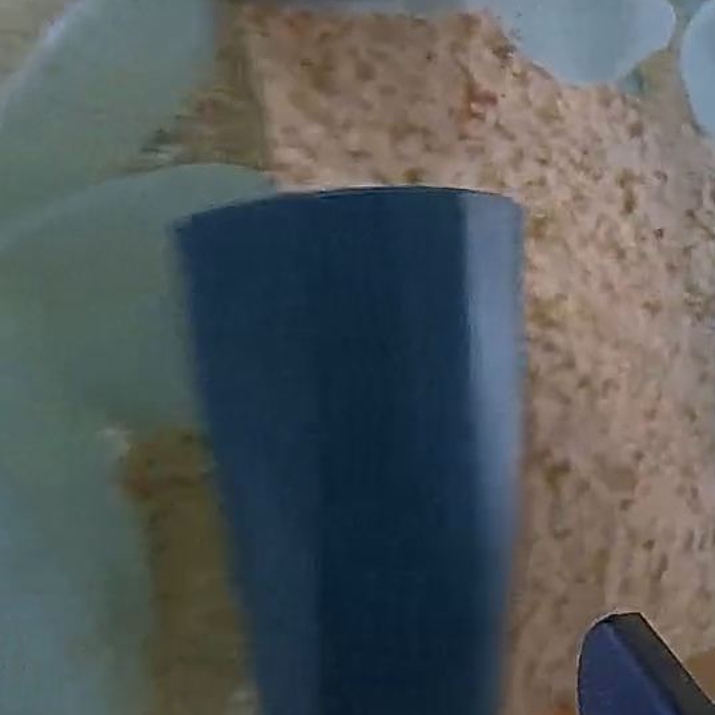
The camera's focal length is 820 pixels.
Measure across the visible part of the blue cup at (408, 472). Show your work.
True size ≈ 6.1 cm
Endpoints: (219, 484), (519, 466)
Size in pixels = √((519 − 219)² + (484 − 466)²) = 301 px
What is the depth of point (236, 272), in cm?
15.1
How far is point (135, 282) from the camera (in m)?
0.21
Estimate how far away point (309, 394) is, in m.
0.15
